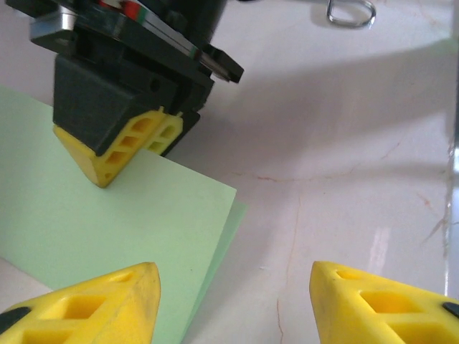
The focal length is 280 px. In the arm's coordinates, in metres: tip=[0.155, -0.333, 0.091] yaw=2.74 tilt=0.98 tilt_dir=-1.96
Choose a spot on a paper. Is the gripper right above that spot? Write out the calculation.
Paper: pixel (69, 231)
Spot straight below the gripper: (237, 301)
Error right in the picture ≈ -0.101 m
Error up in the picture ≈ 0.038 m
Picture right, in the arm's axes = (cos(yaw), sin(yaw)) = (cos(2.74), sin(2.74)) = (-0.920, 0.391)
Picture up, in the arm's axes = (-sin(yaw), cos(yaw)) = (-0.391, -0.920)
Move = error right × picture right + error up × picture up = -0.101 × (-0.920, 0.391) + 0.038 × (-0.391, -0.920) = (0.078, -0.074) m
New position = tip + move = (0.155, -0.333) + (0.078, -0.074) = (0.233, -0.407) m
Distance to move = √(0.078² + (-0.074)²) = 0.108 m
Lined up (within 0.02 m)? 0.108 ≥ 0.02, so no
